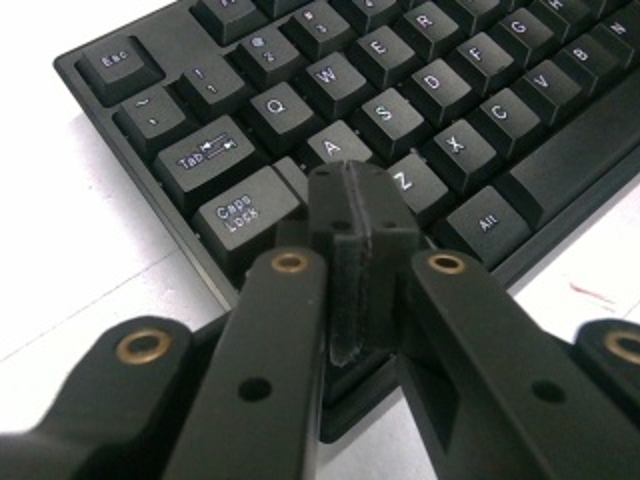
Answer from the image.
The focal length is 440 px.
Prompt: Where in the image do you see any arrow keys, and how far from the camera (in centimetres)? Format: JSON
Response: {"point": null, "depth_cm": null}

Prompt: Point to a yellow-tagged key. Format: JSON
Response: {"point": null}

Prompt: The point at column 53, row 309 is how far from the camera? Report lengths in centimetres. Format: JSON
Response: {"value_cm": 11.1}

Prompt: I want to know how far the key at column 331, row 147 is from the camera. Report lengths in centimetres. Format: JSON
Response: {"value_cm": 11.4}

